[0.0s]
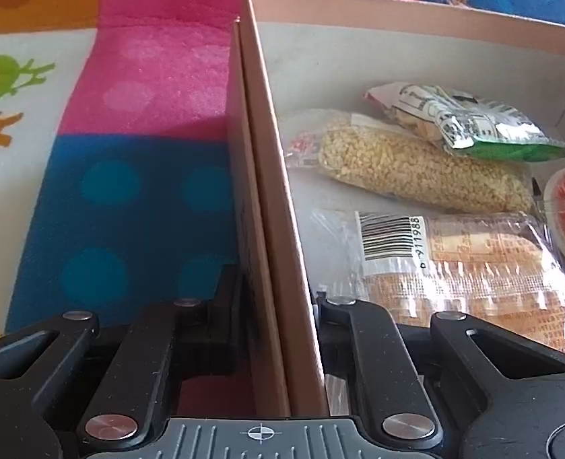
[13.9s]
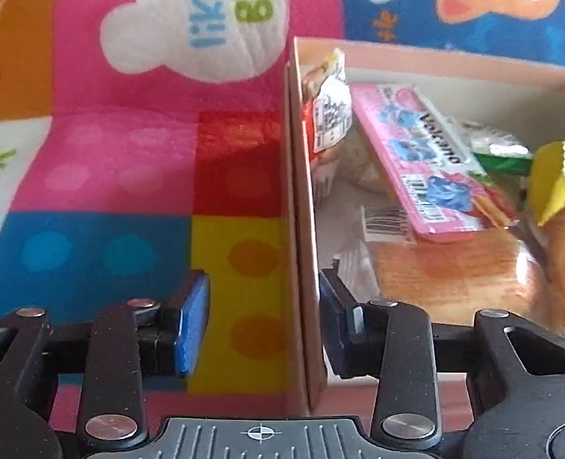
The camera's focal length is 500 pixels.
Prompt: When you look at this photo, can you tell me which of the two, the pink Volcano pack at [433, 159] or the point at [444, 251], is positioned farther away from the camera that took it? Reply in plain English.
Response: The pink Volcano pack at [433, 159].

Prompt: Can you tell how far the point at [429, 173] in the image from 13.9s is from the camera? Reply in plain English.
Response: Roughly 206 mm.

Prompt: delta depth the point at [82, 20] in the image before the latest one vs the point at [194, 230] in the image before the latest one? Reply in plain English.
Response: Just about 74 mm.

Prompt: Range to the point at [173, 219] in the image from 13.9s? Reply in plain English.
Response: It's roughly 248 mm from the lens.

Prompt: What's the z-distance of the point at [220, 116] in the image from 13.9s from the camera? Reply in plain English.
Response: I'd say 314 mm.

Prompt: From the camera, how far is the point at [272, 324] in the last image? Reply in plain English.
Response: It's roughly 212 mm from the lens.

